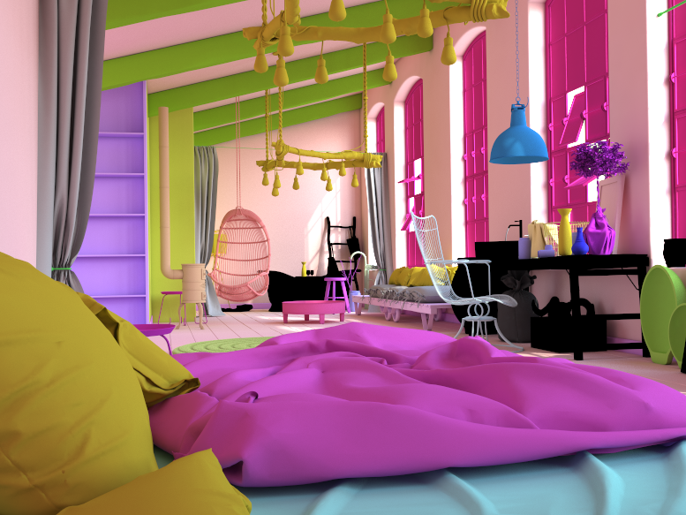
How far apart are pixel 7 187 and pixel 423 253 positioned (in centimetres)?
404

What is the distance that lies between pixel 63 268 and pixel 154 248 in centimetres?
676

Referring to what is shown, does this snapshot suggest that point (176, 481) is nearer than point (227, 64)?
Yes

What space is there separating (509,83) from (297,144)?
683 cm

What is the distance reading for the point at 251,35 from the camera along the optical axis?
573 centimetres

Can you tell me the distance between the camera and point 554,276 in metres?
7.81

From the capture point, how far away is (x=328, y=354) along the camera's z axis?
2749mm

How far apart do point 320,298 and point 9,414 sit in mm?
12322

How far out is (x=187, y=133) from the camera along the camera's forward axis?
11.3m

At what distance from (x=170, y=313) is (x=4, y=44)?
7947 mm

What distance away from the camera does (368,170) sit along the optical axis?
13433 mm

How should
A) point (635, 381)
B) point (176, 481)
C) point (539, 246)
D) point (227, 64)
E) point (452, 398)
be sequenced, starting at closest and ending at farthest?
point (176, 481)
point (452, 398)
point (635, 381)
point (539, 246)
point (227, 64)

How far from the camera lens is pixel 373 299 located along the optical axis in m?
11.4

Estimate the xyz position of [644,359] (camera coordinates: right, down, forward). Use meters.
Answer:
(2.34, 0.79, 6.10)

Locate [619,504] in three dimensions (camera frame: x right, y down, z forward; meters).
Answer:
(0.60, 0.53, 1.70)

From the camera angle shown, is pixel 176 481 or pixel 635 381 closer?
pixel 176 481

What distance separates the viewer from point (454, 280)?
8.61 m

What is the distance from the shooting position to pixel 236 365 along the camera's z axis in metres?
2.72

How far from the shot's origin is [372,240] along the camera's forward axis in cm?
1335

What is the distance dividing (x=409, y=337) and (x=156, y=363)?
1.33 m

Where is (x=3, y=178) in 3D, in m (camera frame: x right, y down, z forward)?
(-1.52, -0.35, 3.48)

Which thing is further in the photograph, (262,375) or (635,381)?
(262,375)

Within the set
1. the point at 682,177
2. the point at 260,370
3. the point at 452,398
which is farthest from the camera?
the point at 682,177
